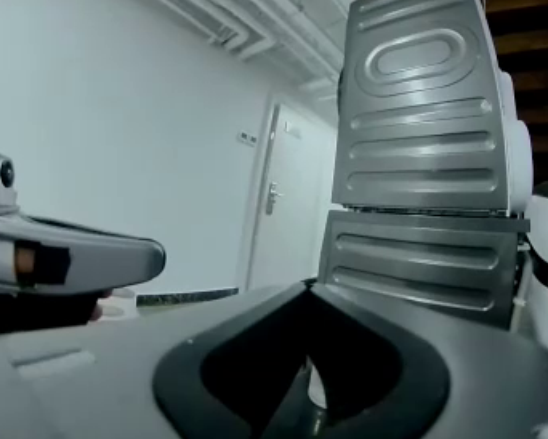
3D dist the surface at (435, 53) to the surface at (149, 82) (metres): 1.8
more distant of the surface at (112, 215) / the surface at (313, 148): surface at (313, 148)
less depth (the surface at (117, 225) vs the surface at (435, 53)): surface at (435, 53)
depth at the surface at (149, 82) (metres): 1.5
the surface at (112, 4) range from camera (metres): 1.1
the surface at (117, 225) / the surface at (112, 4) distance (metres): 1.5
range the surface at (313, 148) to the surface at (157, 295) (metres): 2.2
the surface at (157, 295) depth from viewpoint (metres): 1.8
